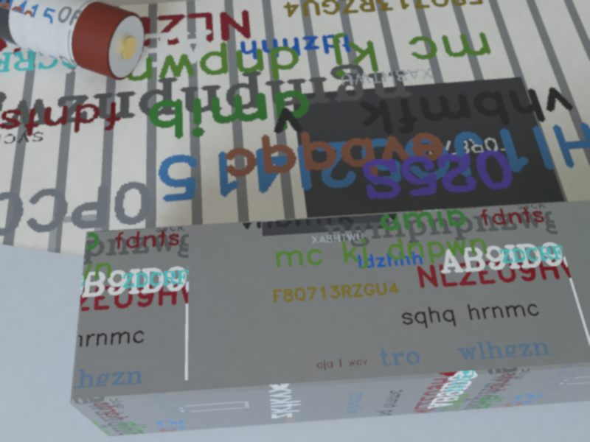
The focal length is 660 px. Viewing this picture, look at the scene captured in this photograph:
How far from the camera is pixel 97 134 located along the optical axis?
24.6cm

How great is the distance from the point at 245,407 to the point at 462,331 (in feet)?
0.194

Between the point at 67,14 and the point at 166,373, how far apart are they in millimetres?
148

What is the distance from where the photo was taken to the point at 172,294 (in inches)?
6.74

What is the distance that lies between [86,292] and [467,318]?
0.323 feet

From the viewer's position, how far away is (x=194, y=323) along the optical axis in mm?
167

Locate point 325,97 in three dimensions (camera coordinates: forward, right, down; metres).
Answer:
(0.255, 0.012, -0.048)

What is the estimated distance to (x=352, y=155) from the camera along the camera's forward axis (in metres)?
0.241

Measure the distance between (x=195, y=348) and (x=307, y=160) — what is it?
9.7 cm

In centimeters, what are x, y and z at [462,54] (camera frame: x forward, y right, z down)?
(26.6, 6.7, -6.7)

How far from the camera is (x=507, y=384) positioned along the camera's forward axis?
0.173 metres

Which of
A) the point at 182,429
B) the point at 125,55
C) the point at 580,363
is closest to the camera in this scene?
the point at 580,363

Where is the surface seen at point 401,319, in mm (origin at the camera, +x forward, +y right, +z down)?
(168, 27, 25)

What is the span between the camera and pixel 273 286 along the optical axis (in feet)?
0.565

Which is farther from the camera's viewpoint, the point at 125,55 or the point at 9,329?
the point at 125,55

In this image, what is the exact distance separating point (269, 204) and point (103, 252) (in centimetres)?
7.0

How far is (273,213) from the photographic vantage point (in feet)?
0.752

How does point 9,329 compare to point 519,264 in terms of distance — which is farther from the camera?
point 9,329

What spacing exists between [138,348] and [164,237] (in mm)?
31

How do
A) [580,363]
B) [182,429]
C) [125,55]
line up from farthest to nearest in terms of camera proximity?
[125,55] > [182,429] > [580,363]

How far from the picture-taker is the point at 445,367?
0.162 meters

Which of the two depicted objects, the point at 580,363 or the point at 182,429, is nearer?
the point at 580,363

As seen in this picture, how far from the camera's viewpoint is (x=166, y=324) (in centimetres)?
16.7
